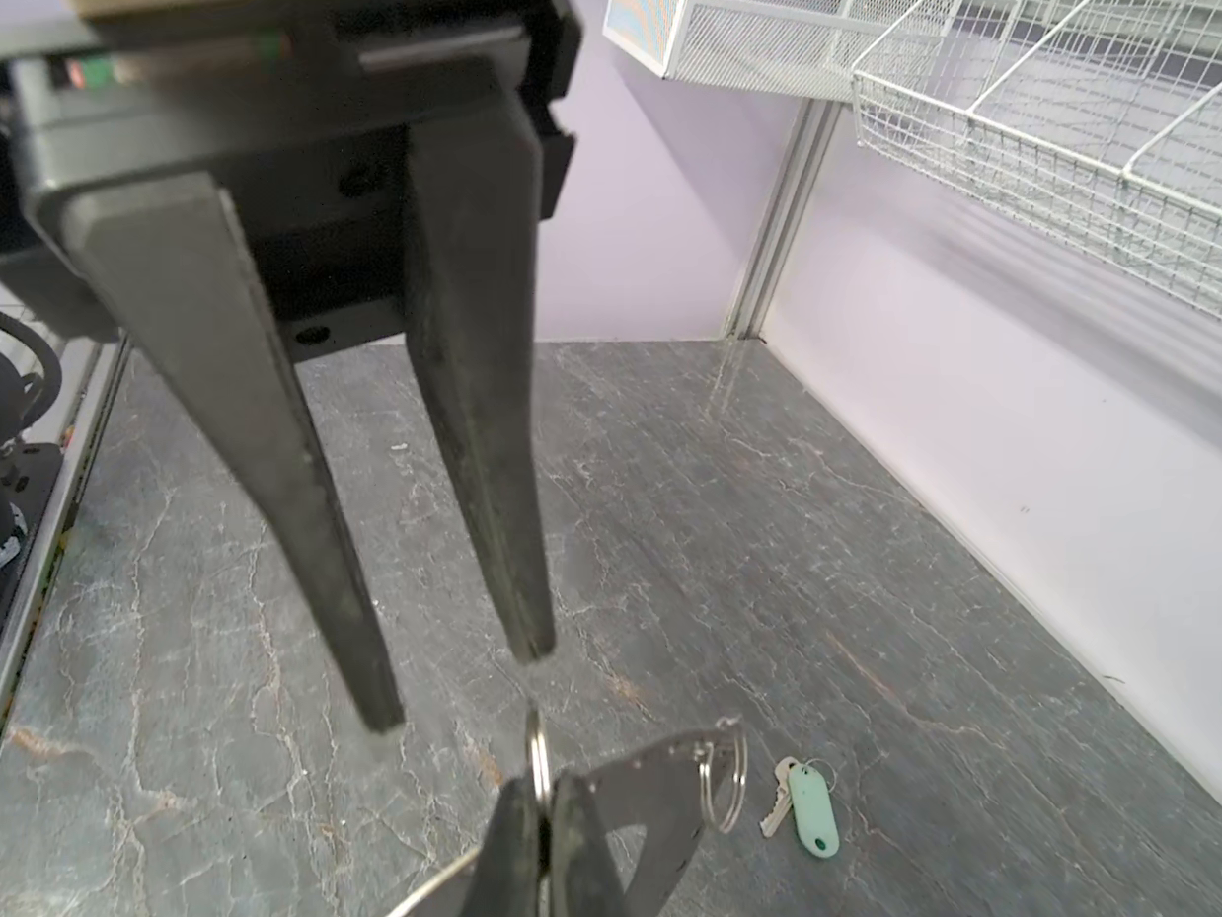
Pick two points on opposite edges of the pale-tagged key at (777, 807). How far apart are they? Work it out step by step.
Physical span ≈ 4.6 cm
Edges: (770, 837), (791, 758)
Span in pixels = √((791 - 770)² + (837 - 758)²) = 82 px
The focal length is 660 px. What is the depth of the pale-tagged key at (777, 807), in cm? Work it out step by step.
Distance from the camera = focal length × physical span / span in pixels = 660 × 4.6 / 82 = 37.0 cm
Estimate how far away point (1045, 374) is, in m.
0.55
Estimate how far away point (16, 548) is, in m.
0.42
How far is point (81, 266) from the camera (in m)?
0.08
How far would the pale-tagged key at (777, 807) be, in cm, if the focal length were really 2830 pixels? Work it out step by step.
Distance from the camera = focal length × physical span / span in pixels = 2830 × 4.6 / 82 = 158.8 cm
